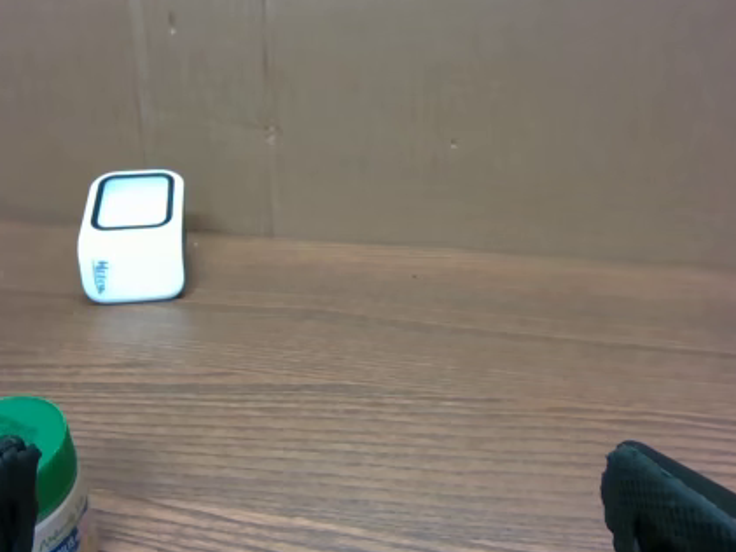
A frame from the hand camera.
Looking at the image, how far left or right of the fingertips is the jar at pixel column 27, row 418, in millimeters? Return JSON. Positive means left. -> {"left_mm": 140}
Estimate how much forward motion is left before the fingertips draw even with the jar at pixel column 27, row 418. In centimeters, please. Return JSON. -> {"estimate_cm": 13.0}
